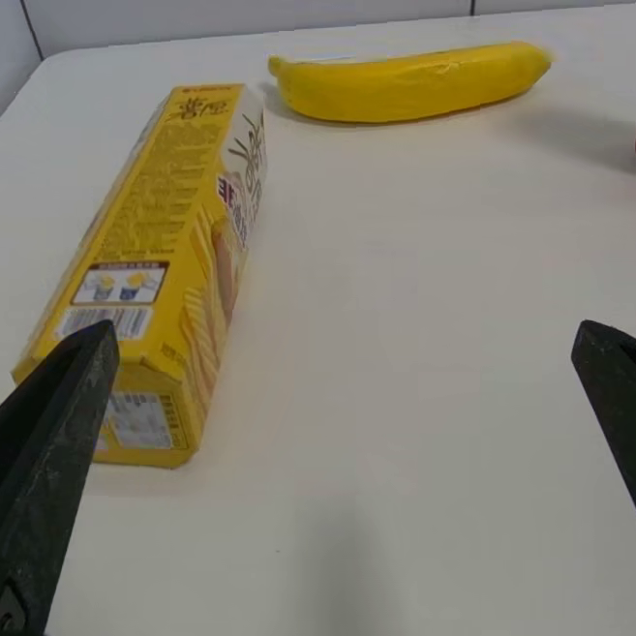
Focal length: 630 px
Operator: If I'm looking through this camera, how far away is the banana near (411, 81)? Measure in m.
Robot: The banana near (411, 81) sits about 0.404m away.
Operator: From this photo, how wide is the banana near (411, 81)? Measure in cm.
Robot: About 4.2cm across.
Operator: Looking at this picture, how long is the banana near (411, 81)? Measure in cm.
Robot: I'd put the banana near (411, 81) at 18.1cm.
